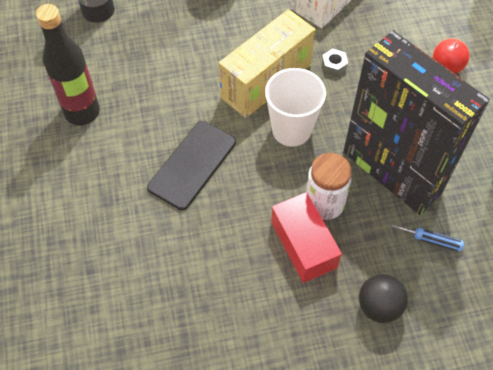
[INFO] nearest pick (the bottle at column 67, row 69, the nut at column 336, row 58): The bottle.
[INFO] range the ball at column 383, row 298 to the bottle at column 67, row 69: 55.7cm.
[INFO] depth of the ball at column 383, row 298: 92.8cm.
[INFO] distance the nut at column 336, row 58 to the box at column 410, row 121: 31.4cm.
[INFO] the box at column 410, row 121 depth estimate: 92.4cm.
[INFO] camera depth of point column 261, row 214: 106.2cm.
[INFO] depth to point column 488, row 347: 96.1cm.
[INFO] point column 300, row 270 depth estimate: 99.1cm.
